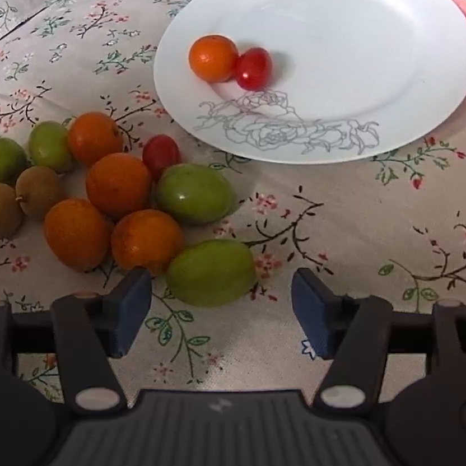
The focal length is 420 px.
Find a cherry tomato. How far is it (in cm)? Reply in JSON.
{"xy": [254, 68], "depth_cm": 23.3}
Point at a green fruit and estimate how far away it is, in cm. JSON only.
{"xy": [211, 273], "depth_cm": 16.2}
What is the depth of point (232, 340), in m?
0.17
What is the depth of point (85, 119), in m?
0.22
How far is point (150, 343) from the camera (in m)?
0.17
